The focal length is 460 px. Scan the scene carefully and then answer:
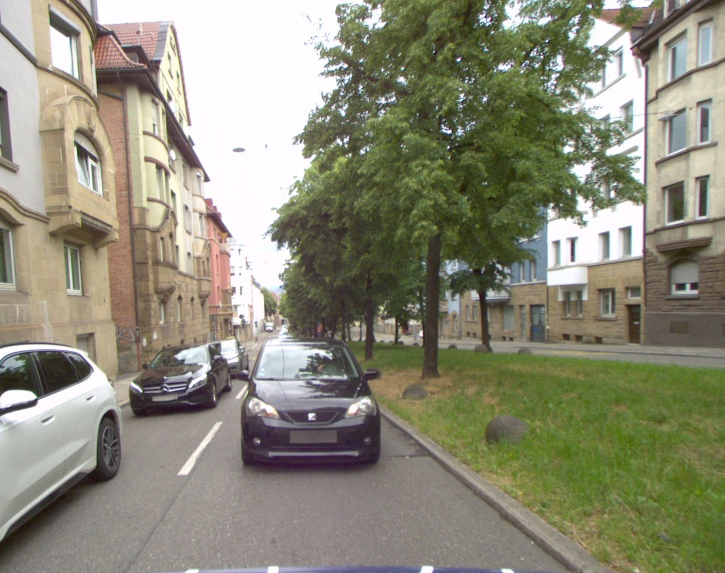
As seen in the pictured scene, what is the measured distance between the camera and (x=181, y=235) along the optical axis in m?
28.8

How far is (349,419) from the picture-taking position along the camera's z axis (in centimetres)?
515

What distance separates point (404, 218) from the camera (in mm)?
8203

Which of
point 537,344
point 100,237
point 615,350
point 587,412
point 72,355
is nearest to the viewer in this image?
point 587,412

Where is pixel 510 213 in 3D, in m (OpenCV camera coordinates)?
(2.35, -1.18, 8.63)

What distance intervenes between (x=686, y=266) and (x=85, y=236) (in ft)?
85.3

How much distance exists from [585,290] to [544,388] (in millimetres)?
23399

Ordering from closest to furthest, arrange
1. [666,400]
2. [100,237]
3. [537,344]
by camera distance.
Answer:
[666,400], [100,237], [537,344]

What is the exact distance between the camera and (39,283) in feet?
36.2

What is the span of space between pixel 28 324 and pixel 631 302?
92.5 ft

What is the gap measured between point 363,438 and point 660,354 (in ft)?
68.9

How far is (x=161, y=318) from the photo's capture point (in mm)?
22165

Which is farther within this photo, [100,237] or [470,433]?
[100,237]

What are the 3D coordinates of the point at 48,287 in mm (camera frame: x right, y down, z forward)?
(-8916, -50, 11515)

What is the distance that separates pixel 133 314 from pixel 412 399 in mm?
16901

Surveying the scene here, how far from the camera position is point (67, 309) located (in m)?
12.5

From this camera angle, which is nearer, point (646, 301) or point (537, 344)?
point (646, 301)

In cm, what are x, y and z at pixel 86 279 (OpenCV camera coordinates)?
(-949, -30, 1417)

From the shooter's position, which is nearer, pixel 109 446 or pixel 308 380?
pixel 109 446

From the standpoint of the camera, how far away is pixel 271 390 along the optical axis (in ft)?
18.0

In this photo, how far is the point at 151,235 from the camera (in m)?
21.6

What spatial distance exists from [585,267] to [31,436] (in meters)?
31.7

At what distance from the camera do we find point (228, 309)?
47.6 meters
